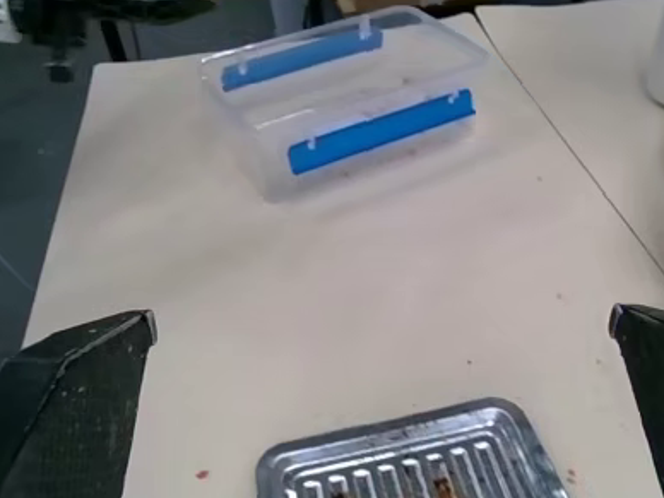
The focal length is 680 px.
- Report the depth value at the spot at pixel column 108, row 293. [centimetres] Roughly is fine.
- 43 cm
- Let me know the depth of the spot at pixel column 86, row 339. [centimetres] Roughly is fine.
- 8 cm
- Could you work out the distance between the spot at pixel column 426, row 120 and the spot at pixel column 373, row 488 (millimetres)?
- 281 mm
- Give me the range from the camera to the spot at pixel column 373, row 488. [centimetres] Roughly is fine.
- 31 cm
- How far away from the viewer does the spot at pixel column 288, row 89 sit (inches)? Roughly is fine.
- 24 in
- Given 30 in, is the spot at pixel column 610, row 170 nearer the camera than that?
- yes
